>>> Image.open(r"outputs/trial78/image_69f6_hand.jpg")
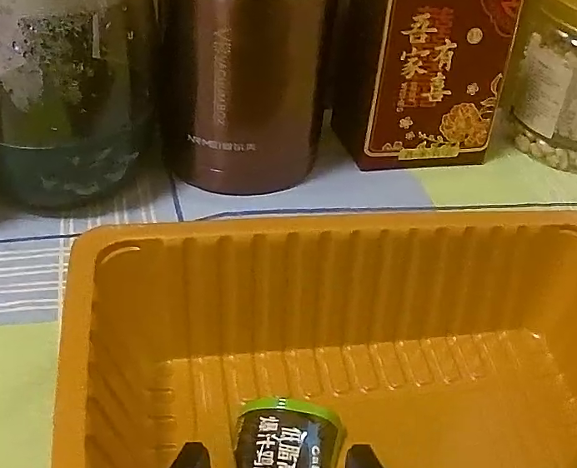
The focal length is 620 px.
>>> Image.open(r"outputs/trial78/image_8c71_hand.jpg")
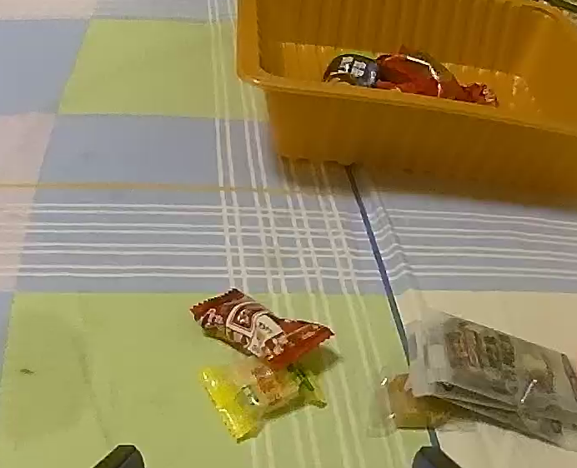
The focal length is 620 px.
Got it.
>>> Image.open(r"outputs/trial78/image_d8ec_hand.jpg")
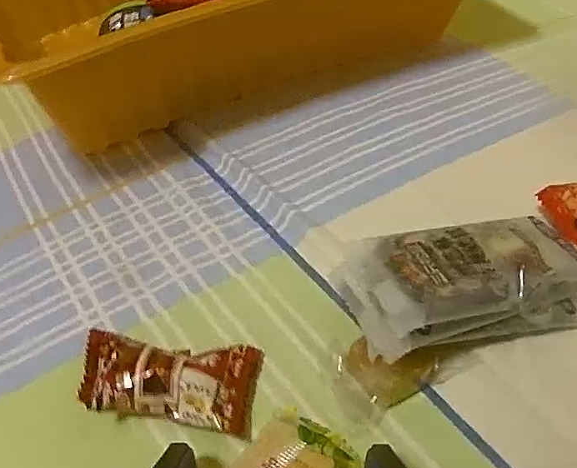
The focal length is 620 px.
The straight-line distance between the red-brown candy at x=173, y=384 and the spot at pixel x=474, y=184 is 0.14m.
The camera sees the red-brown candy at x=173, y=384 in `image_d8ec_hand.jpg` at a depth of 0.18m.
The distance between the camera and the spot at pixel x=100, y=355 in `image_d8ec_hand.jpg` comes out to 0.19m.
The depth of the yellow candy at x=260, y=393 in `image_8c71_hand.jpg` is 0.23m.
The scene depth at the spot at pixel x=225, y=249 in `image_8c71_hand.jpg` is 0.30m.
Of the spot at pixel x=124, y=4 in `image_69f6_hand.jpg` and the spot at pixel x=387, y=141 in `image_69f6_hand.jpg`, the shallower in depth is the spot at pixel x=124, y=4 in `image_69f6_hand.jpg`.
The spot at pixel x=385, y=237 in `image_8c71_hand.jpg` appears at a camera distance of 0.33m.
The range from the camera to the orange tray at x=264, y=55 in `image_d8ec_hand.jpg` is 0.28m.
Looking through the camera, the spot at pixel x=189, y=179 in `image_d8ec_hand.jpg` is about 0.26m away.
